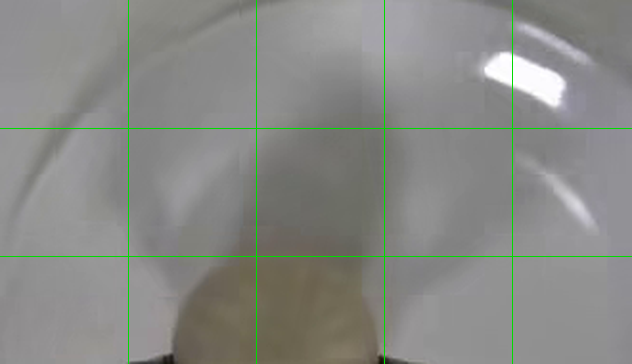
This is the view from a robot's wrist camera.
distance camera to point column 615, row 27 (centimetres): 30
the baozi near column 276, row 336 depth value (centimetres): 23
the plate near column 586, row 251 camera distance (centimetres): 28
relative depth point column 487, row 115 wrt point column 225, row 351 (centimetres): 5
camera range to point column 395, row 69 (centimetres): 26
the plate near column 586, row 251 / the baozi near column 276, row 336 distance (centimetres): 14
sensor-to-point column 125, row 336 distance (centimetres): 26
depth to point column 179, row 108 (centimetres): 25
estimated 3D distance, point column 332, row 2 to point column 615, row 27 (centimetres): 13
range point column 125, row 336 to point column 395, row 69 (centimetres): 16
